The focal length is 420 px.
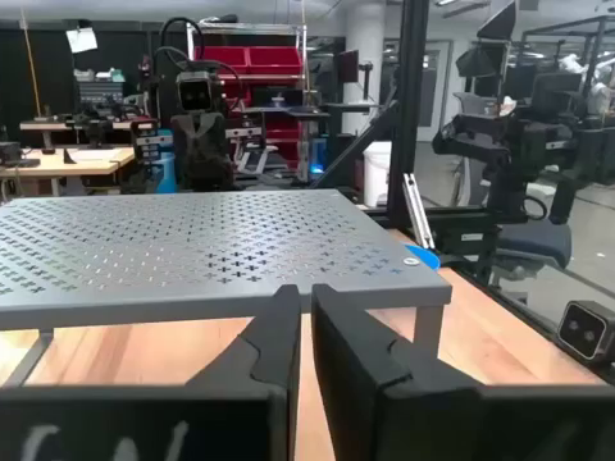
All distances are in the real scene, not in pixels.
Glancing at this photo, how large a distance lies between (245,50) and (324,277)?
4.148 m

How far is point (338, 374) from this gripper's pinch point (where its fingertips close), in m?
0.031

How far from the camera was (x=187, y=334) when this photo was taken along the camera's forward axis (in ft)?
1.449

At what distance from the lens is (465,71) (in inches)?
150.94

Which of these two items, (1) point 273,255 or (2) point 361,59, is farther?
(2) point 361,59

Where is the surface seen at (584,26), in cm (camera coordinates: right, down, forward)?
(240.4, -178.2, 383.8)

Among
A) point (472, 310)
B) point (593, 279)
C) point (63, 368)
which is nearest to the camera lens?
point (63, 368)

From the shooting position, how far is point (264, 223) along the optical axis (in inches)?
12.49

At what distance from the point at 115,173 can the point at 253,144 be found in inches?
65.90

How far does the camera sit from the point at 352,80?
3.541m

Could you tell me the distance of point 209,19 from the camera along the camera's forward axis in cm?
405.6

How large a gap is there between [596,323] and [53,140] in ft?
13.412

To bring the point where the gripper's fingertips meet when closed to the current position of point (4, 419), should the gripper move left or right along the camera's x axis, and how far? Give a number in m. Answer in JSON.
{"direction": "left", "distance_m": 0.025}

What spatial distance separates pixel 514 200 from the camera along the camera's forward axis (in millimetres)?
883

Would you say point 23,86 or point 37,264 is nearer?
point 37,264

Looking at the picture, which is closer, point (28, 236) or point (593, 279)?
point (28, 236)

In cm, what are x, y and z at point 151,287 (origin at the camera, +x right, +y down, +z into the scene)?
(-8.1, 3.0, 20.8)

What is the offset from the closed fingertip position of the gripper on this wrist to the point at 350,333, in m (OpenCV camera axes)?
(0.008, -0.001, -0.032)

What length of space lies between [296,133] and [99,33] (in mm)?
2296

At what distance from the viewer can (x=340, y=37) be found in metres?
4.242

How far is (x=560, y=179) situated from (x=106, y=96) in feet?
14.824

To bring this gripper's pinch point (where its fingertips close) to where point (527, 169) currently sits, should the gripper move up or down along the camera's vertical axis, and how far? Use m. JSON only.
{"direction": "up", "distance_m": 0.138}

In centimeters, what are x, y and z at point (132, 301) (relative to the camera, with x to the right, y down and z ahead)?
(-8.5, 3.5, 19.4)

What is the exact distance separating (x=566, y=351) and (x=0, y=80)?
524.2cm

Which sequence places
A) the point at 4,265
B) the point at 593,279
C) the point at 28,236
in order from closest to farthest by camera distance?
the point at 4,265
the point at 28,236
the point at 593,279

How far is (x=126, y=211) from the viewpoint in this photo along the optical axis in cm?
33.7

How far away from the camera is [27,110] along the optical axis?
4156 mm
